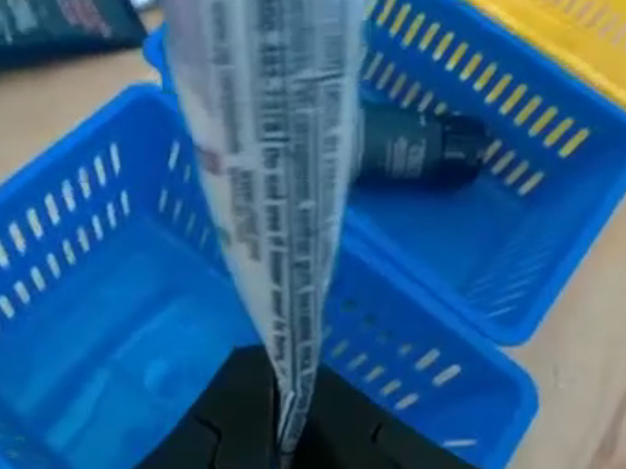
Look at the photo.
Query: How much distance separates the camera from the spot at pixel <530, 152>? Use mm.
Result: 266 mm.
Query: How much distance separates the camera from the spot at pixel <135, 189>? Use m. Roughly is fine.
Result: 0.21 m.
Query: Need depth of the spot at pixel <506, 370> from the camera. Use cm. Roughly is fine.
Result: 18 cm.
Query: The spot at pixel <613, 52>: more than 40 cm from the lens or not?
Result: Nope.
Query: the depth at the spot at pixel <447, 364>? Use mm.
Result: 184 mm.
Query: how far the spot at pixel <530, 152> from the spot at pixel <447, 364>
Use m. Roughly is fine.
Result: 0.12 m.
